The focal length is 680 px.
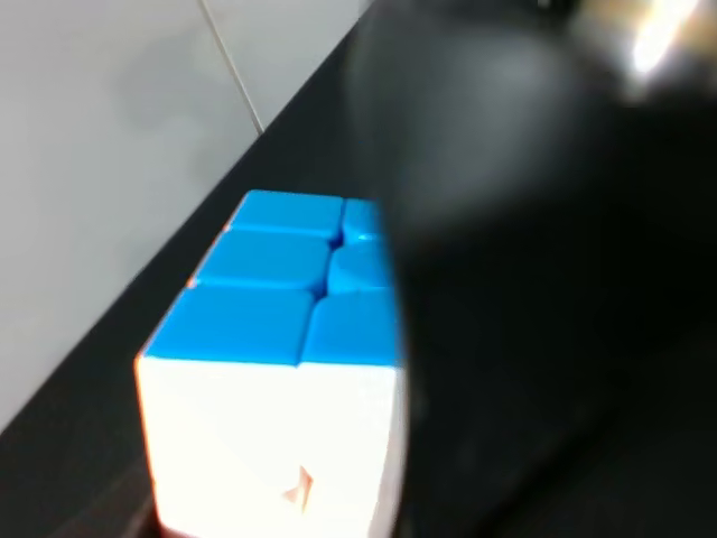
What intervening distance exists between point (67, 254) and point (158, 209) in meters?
0.07

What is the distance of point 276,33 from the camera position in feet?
1.78

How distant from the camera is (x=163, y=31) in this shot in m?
0.47

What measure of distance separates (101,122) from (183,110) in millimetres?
68

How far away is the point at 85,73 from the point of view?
0.43m

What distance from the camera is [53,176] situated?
432 millimetres

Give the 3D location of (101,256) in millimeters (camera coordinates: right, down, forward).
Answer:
(-180, -6, 480)

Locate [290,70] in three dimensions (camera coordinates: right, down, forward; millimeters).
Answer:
(-53, -154, 538)

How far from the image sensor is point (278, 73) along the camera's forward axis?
21.19 inches

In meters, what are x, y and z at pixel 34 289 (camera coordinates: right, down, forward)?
(-0.212, 0.016, 0.450)

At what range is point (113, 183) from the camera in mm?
467

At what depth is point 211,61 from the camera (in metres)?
0.51

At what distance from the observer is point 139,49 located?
0.46m

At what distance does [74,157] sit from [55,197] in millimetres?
28

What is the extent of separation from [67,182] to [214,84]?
0.13m

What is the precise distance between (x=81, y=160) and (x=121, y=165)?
0.100ft

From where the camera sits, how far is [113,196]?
470mm
